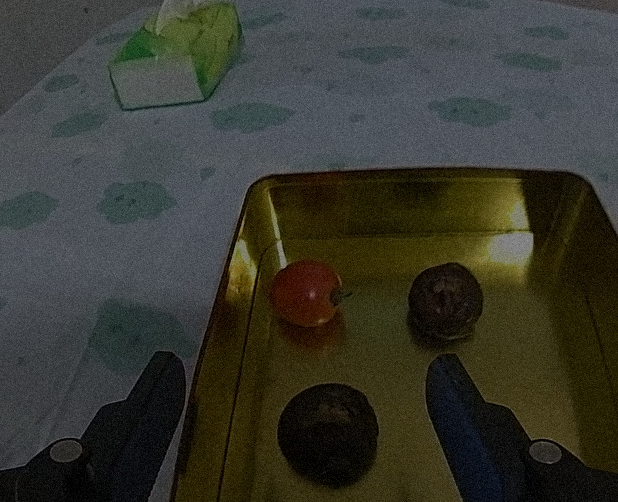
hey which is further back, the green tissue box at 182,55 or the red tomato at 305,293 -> The green tissue box.
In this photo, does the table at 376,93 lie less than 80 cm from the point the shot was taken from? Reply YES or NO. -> YES.
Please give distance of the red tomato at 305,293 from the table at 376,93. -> 22.6 cm.
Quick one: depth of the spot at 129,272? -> 25.9 cm.
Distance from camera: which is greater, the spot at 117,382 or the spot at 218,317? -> The spot at 117,382.
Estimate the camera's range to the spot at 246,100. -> 38.0 cm.
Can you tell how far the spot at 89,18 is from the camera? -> 90.9 cm.
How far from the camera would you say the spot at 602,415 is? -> 16.6 cm.
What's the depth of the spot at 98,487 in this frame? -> 6.9 cm.
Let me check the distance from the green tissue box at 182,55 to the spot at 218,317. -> 27.9 cm.
